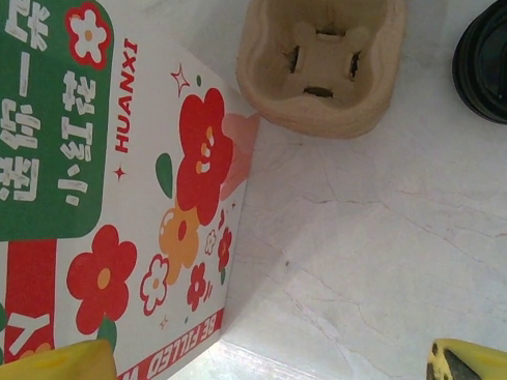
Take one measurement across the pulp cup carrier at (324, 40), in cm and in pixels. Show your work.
Real size: about 10.6 cm
Edge pixels: (243, 28), (400, 52)
Apparent size = sqrt((400 - 243)^2 + (52 - 28)^2) = 159 px
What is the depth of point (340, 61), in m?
0.303
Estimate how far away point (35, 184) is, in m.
0.142
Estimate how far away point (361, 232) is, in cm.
33.8
